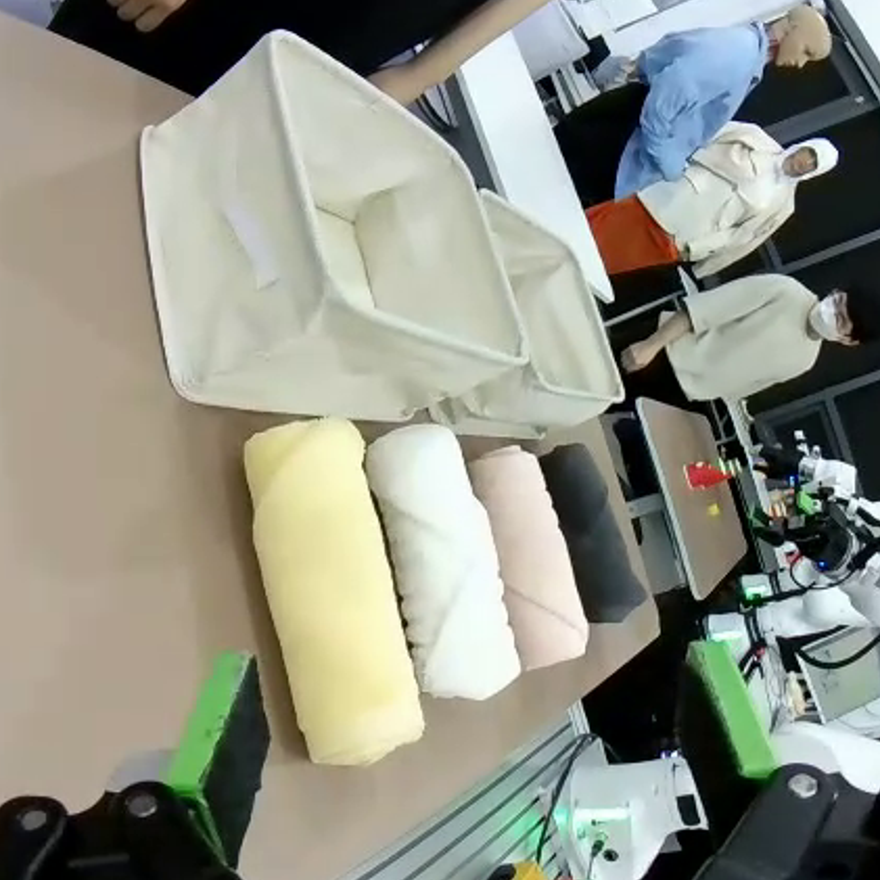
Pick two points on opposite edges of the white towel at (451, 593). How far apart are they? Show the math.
Real size ≈ 21.0 cm
Edges: (410, 426), (477, 698)
Apparent size = √((477 - 410)² + (698 - 426)²) = 280 px
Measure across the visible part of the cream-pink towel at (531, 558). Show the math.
Real size ≈ 20.8 cm
Edges: (501, 450), (560, 662)
Apparent size = √((560 - 501)² + (662 - 450)²) = 220 px
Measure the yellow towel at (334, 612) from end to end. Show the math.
Real size ≈ 21.2 cm
Edges: (293, 422), (368, 763)
Apparent size = √((368 - 293)² + (763 - 422)²) = 349 px
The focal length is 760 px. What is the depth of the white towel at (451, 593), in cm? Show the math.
Depth = focal length × real size / apparent size = 760 × 21.0 / 280 = 57.0 cm
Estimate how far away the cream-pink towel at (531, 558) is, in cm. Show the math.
Depth = focal length × real size / apparent size = 760 × 20.8 / 220 = 71.9 cm
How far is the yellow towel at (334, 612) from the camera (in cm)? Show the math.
Depth = focal length × real size / apparent size = 760 × 21.2 / 349 = 46.2 cm
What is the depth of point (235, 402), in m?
0.489
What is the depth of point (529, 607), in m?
0.692
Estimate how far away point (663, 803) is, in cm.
95.2
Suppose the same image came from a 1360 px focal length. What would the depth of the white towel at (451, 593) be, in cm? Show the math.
Depth = focal length × real size / apparent size = 1360 × 21.0 / 280 = 102.0 cm
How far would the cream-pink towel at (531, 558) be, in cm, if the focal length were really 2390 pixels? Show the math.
Depth = focal length × real size / apparent size = 2390 × 20.8 / 220 = 226.0 cm
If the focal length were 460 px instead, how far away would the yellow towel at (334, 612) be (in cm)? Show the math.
Depth = focal length × real size / apparent size = 460 × 21.2 / 349 = 27.9 cm
